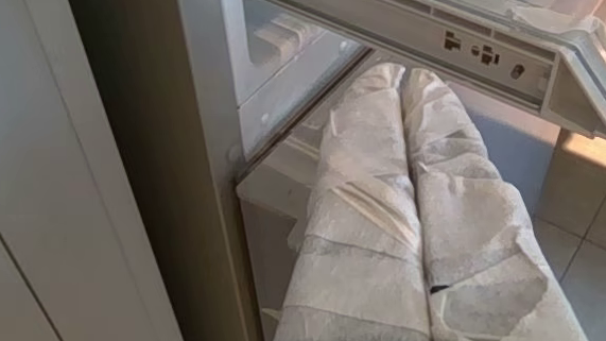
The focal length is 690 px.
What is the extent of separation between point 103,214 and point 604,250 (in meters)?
1.20

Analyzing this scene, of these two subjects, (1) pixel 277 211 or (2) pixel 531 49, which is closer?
(2) pixel 531 49

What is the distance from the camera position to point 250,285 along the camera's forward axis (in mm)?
472

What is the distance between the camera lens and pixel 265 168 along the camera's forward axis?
1.326 ft

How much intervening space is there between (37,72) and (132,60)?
0.207ft

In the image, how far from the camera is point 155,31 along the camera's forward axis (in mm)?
318

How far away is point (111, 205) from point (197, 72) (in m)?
0.08

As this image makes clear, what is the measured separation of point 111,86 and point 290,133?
0.377 ft

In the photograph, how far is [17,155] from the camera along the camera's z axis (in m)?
0.29

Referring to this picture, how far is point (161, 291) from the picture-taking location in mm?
444

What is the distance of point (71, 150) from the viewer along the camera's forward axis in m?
0.32

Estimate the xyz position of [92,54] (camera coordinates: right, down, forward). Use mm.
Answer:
(-104, -58, 344)

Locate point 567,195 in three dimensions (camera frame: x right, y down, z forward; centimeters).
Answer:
(54.7, 5.2, 141.7)

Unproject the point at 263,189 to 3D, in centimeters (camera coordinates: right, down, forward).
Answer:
(-2.2, 1.0, 39.2)

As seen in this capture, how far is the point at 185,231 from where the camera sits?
17.08 inches

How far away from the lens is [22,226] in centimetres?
31.2

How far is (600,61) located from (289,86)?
185 millimetres

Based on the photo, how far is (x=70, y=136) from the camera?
313 mm

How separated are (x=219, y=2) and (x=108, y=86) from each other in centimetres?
7.7
